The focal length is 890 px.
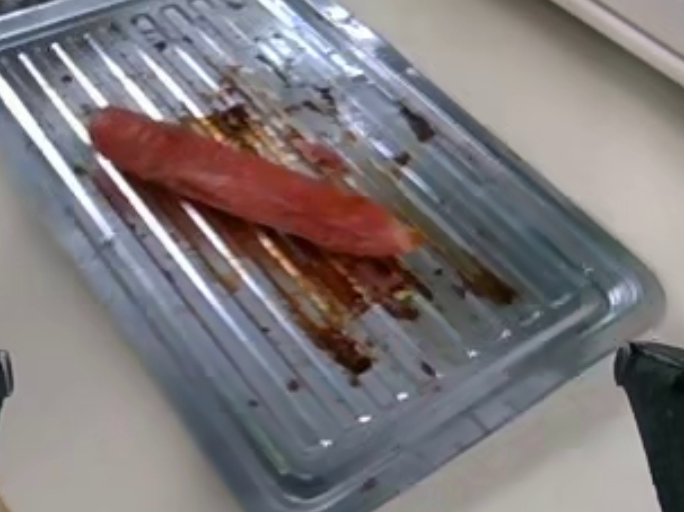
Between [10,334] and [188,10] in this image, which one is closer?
[10,334]

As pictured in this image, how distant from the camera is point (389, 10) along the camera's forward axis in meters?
0.377

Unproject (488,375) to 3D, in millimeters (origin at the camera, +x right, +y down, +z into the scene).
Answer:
(41, 34, 253)

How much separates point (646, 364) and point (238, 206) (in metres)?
0.188

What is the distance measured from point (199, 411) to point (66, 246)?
0.073 m

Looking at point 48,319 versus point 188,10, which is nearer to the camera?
point 48,319

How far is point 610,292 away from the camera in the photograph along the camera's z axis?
0.912 ft

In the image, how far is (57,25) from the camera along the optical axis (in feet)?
1.085

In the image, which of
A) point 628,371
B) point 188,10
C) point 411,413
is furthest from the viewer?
point 188,10

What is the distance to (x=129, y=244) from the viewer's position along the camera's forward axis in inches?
10.73

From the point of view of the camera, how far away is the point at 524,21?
379 mm

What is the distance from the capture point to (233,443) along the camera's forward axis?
0.758 feet

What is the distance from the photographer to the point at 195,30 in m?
0.345

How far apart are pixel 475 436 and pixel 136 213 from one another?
12.5 centimetres

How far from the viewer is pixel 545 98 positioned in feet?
1.131

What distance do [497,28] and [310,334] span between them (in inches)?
7.08

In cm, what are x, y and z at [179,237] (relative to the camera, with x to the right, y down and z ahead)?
(-5.1, -0.5, 27.5)

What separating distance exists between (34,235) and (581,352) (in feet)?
0.554

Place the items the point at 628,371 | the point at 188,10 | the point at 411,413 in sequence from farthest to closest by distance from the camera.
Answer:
the point at 188,10 > the point at 411,413 > the point at 628,371

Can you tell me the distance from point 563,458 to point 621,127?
5.82 inches

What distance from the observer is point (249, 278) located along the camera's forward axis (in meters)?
0.267

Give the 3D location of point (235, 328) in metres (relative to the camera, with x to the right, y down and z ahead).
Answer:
(-0.031, 0.021, 0.254)
